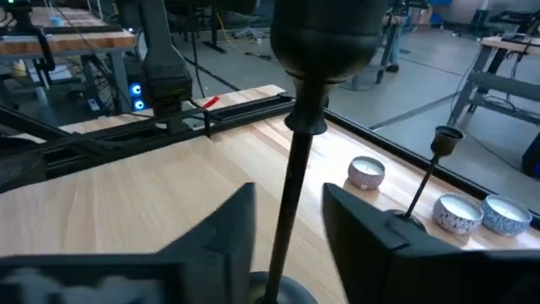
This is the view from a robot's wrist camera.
The spot at [499, 44]: how much farther than the spot at [404, 242], in m? Format: JSON
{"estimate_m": 2.27}
Based on this photo, what's the distance between the spot at [404, 92] and the spot at [122, 143], in m? Format: JSON
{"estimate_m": 3.70}
I want to know how far the spot at [404, 92] is from the camera. Measure in m. Format: JSON
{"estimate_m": 3.51}
Can you see whether the spot at [202, 75] or the spot at [256, 253] is farther from the camera? Format: JSON
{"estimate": "spot at [202, 75]"}
Which object has the greater depth, the spot at [122, 143] or the spot at [39, 84]? Format: JSON
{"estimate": "spot at [39, 84]"}
